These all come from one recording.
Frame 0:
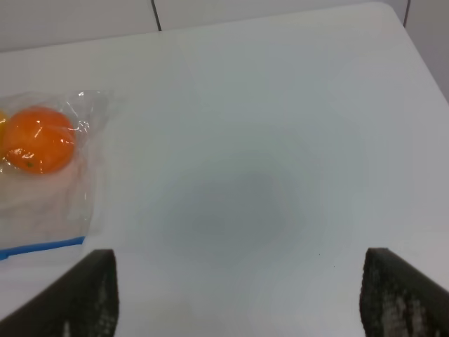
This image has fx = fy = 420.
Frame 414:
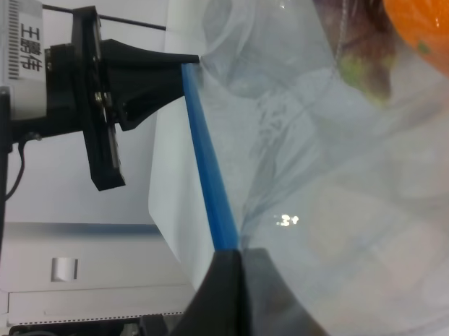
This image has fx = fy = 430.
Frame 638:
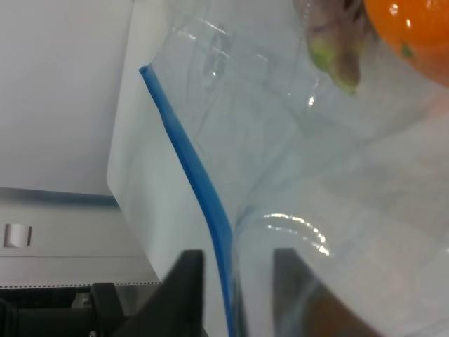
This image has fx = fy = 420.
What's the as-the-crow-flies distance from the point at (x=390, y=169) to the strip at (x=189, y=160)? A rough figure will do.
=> 26 cm
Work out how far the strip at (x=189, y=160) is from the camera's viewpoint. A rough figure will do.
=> 45 cm
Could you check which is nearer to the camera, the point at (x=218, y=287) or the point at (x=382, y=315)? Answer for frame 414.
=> the point at (x=218, y=287)
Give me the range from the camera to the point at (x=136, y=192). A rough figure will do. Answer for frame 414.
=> 83 cm
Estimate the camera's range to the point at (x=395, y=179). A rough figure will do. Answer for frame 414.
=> 26 cm
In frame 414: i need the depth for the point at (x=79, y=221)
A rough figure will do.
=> 82 cm
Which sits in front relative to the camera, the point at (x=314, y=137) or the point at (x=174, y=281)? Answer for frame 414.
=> the point at (x=314, y=137)
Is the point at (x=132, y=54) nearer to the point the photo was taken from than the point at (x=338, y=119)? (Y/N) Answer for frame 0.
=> N
